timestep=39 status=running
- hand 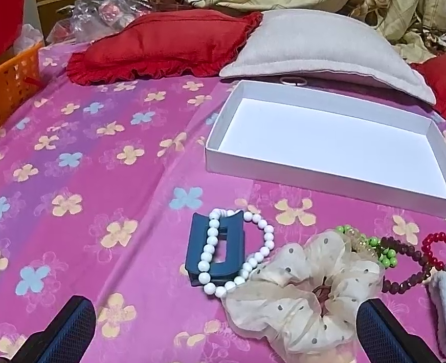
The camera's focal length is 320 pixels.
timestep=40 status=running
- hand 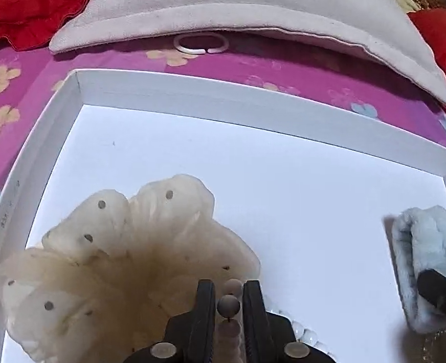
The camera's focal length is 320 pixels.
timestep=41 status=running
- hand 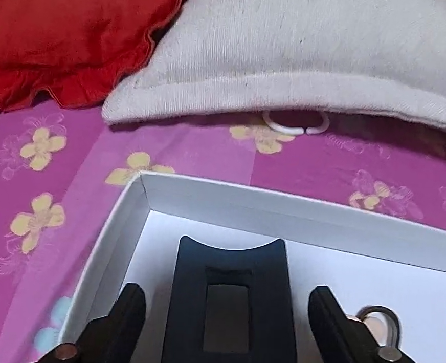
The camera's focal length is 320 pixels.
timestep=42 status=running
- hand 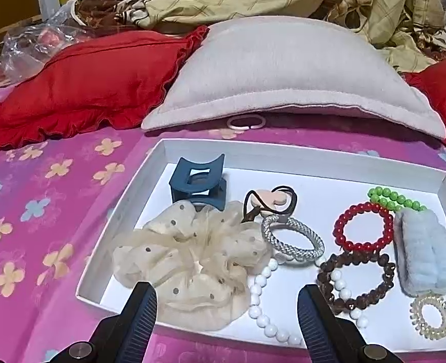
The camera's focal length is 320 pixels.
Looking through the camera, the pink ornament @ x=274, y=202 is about 30.1 cm away.
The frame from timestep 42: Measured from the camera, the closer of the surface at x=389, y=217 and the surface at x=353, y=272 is the surface at x=353, y=272.
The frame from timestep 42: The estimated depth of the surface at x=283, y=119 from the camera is 43.7 cm.
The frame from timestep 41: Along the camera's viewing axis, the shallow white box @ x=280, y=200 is 15.3 cm out.
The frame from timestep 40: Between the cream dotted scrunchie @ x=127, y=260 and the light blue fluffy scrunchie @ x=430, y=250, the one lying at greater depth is the light blue fluffy scrunchie.
